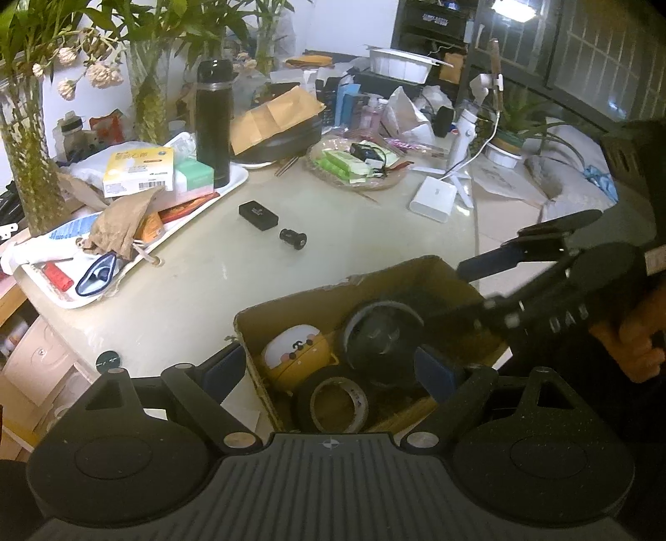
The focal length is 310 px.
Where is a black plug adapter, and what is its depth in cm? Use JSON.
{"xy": [293, 239], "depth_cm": 43.0}
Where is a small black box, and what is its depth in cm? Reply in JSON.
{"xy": [258, 214], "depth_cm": 46.7}
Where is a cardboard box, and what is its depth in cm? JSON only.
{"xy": [416, 272], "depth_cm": 34.3}
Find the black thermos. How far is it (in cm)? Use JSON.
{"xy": [213, 120], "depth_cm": 45.4}
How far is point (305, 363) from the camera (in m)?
0.256
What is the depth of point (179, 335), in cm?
30.8
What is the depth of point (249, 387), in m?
0.276
